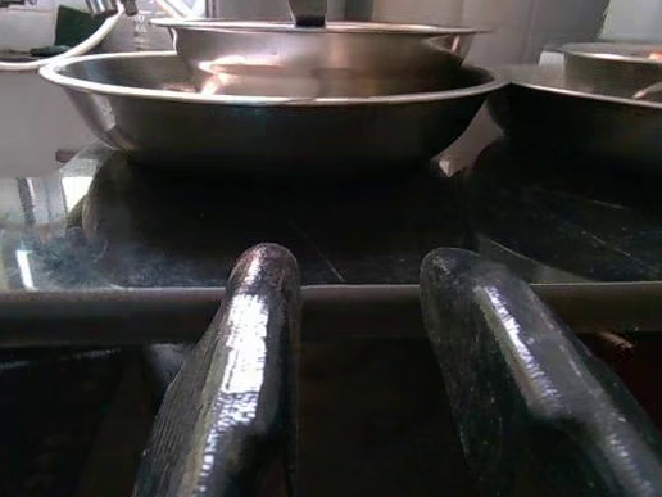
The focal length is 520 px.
Between the surface at (x=118, y=122) and the surface at (x=184, y=263), the nearer to the camera turns out to be the surface at (x=184, y=263).
Between the surface at (x=422, y=55) and the surface at (x=626, y=296), the nearer to the camera turns out to be the surface at (x=626, y=296).
Between the surface at (x=320, y=271) and the surface at (x=484, y=470), the nearer to the camera turns out to be the surface at (x=484, y=470).
Looking through the camera, the surface at (x=137, y=120) is about 17.0cm away.
The Euclidean distance from the surface at (x=422, y=55) to the surface at (x=118, y=122) measures 13.4cm.
The surface at (x=626, y=296) and the surface at (x=137, y=120) sit about 16.1cm from each other.
Straight-line distance, the surface at (x=484, y=470) to the surface at (x=320, y=271): 8.5cm.
